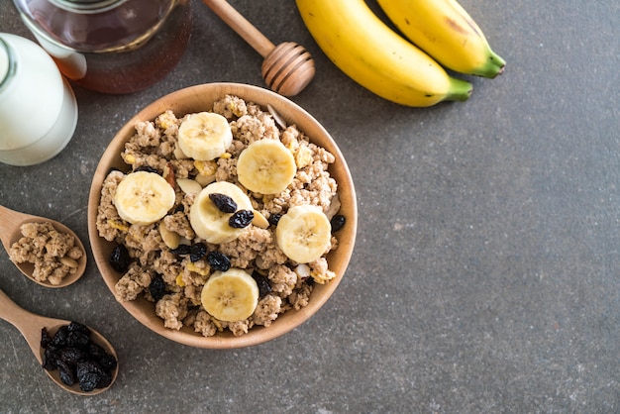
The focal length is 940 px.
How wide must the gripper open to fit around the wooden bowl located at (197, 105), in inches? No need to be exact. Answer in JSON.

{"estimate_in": 6}

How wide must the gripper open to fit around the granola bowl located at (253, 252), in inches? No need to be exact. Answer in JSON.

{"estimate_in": 6}

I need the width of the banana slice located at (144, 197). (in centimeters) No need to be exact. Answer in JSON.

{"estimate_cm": 3}

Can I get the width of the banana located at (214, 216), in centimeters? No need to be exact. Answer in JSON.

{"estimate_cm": 3}

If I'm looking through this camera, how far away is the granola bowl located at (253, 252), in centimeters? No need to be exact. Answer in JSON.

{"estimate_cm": 52}

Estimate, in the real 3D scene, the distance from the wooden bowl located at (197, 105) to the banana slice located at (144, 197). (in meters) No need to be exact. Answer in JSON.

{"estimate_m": 0.07}

